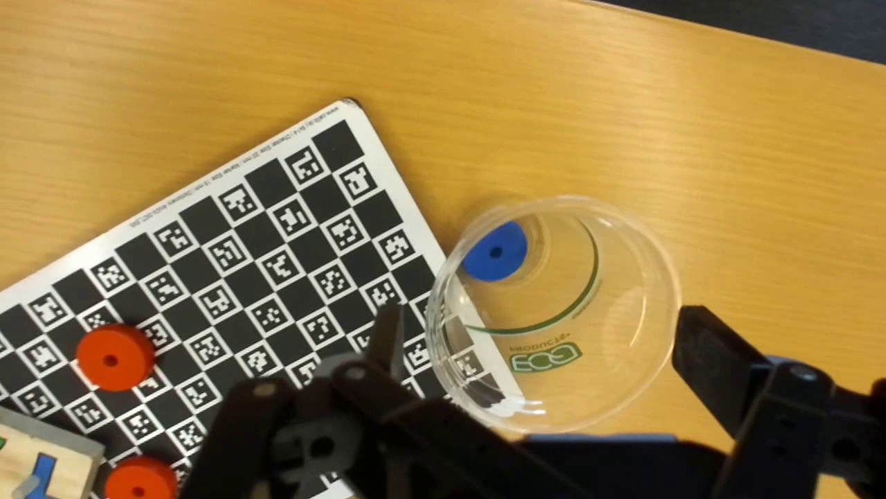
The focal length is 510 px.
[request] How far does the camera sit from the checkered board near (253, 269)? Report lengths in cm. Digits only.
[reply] 27.1
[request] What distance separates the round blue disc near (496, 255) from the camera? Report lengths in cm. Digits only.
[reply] 25.7
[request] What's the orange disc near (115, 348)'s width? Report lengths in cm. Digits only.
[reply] 3.6
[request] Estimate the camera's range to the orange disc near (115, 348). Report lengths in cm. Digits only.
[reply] 26.7
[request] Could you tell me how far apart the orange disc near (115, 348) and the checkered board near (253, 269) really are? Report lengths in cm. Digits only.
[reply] 8.3
